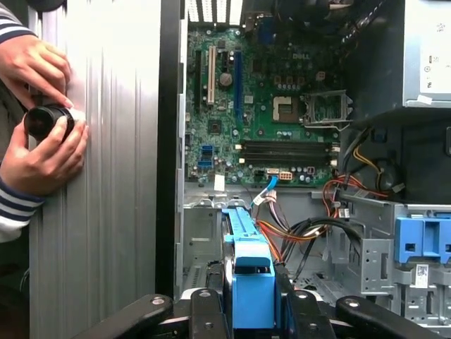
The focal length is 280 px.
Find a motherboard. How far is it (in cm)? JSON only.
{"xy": [266, 102], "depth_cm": 43.7}
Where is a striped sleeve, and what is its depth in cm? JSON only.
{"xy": [19, 206], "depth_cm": 41.1}
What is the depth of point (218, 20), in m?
0.418
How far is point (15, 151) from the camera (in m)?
0.391
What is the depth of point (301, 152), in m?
0.435
